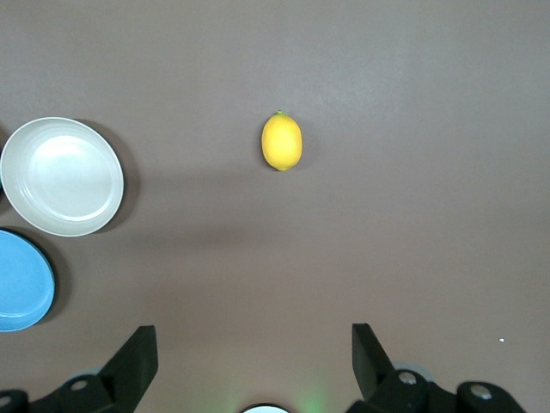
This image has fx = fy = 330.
I need the 3D location of the lemon in the camera's coordinate frame (x right, y down, z forward). What is it in centimetres?
(0.6, -10.7, 49.5)
